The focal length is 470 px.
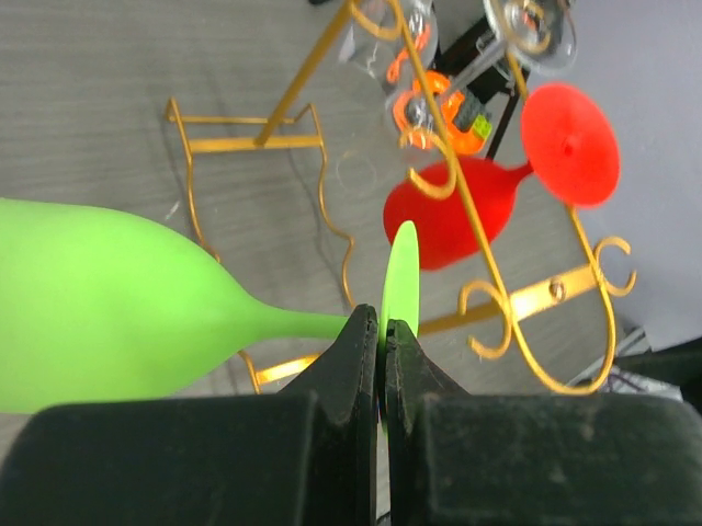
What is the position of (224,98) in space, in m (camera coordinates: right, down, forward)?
(-0.144, -0.189, 0.557)

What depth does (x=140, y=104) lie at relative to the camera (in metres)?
0.51

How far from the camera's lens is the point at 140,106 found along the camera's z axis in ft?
1.67

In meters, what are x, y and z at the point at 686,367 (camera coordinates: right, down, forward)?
(0.299, 0.094, 0.394)

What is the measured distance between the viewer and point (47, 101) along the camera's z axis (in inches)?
18.44

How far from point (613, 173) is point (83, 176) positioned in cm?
44.9

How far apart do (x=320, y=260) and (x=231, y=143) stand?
0.16 m

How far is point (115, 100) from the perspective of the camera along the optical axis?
1.636ft

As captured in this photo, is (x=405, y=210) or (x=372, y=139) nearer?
(x=405, y=210)

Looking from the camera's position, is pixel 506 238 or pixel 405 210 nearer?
pixel 405 210

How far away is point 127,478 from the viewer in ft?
0.10

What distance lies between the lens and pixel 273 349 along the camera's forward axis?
1.646ft

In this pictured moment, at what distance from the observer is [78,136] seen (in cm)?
47.3

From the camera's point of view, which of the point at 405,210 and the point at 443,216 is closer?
the point at 443,216

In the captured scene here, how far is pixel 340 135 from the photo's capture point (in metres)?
0.62

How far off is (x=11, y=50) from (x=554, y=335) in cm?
75.0

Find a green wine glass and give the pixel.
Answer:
(61, 308)

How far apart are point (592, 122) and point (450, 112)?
46.3 centimetres
